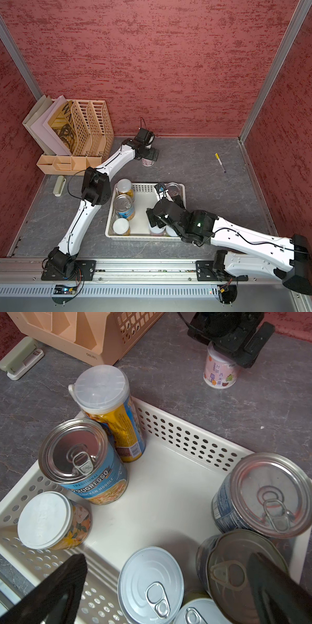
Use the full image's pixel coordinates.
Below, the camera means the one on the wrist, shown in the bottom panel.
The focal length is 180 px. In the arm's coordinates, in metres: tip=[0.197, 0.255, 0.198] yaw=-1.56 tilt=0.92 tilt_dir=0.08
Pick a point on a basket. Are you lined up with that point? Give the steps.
Basket: pixel (187, 433)
Going straight down, the gripper lands at: (172, 560)
Gap right in the picture ≈ 0.025 m
Gap up in the picture ≈ 0.164 m
Picture right, in the arm's axes = (cos(yaw), sin(yaw)) = (cos(-1.56), sin(-1.56)) = (0.011, -1.000)
Picture up, in the arm's axes = (-sin(yaw), cos(yaw)) = (1.000, 0.011)
Move = gap right × picture right + gap up × picture up = 0.025 × (0.011, -1.000) + 0.164 × (1.000, 0.011) = (0.164, -0.023) m
New position = tip + move = (0.197, 0.255) + (0.164, -0.023) = (0.361, 0.232) m
Length of the move = √(0.164² + (-0.023)²) = 0.166 m
Lined up (within 0.02 m)? 0.166 ≥ 0.02, so no
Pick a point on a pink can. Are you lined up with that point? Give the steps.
Pink can: pixel (221, 376)
Going straight down, the gripper lands at: (172, 560)
Gap right in the picture ≈ 0.102 m
Gap up in the picture ≈ 0.318 m
Picture right, in the arm's axes = (cos(yaw), sin(yaw)) = (cos(-1.56), sin(-1.56)) = (0.011, -1.000)
Picture up, in the arm's axes = (-sin(yaw), cos(yaw)) = (1.000, 0.011)
Move = gap right × picture right + gap up × picture up = 0.102 × (0.011, -1.000) + 0.318 × (1.000, 0.011) = (0.319, -0.099) m
New position = tip + move = (0.197, 0.255) + (0.319, -0.099) = (0.516, 0.156) m
Length of the move = √(0.319² + (-0.099)²) = 0.334 m
Lined up (within 0.02 m)? 0.334 ≥ 0.02, so no
